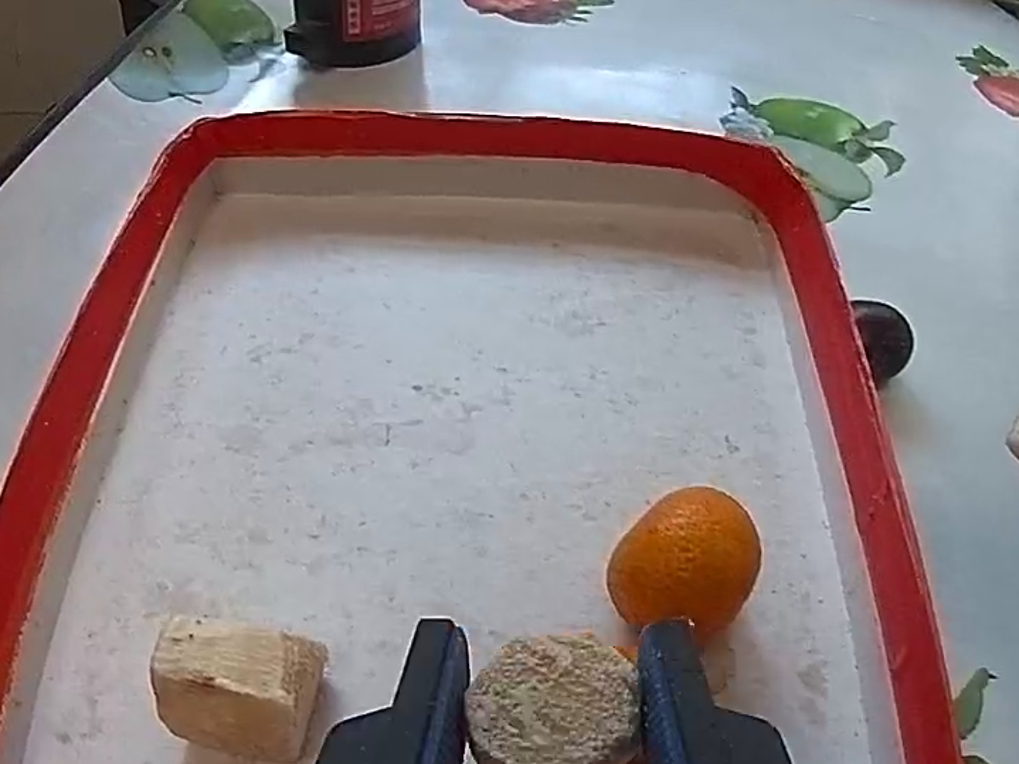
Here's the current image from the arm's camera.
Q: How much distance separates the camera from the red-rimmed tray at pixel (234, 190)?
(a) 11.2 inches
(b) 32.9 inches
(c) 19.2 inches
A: a
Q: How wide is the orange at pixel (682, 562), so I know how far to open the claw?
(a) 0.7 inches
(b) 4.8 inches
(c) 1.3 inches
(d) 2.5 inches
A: c
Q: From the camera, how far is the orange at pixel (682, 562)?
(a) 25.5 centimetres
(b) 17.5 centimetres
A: b
